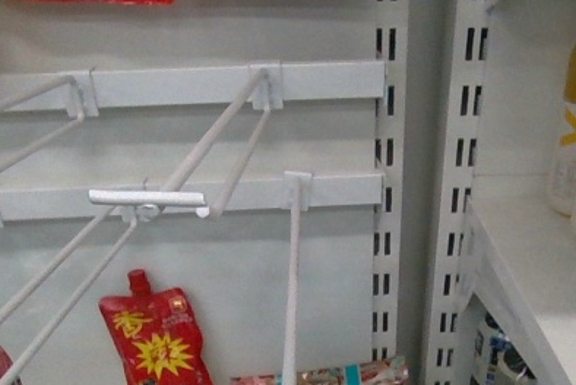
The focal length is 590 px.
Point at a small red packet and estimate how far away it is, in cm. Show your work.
Location: (154, 328)
Edge pixels: (121, 360), (199, 330)
Span in the image = √((199 - 121)² + (360 - 330)²) = 84 px
True span ≈ 8.8 cm
Distance = focal length × true span / span in the image = 590 × 8.8 / 84 = 61.8 cm
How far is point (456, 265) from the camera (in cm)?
62.3
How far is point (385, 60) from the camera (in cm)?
51.9
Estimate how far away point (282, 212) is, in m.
0.57
